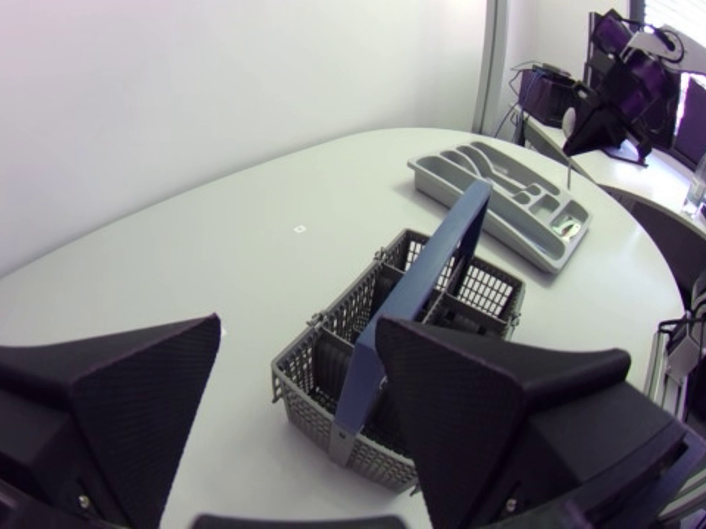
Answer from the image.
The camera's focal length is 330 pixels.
Question: What's the range from the camera to the basket at (366, 341)?
Answer: 15.3 cm

Question: depth from camera for the surface at (453, 121)
Answer: 126.2 cm

Question: Which is closer: the surface at (471, 475), the surface at (421, 275)?
Answer: the surface at (471, 475)

Question: Which is the more distant of the surface at (84, 224) and the surface at (383, 312)?
Answer: the surface at (84, 224)

Question: Please tell me the depth of the surface at (191, 510) as seen from the camera.
Answer: 22.5 cm

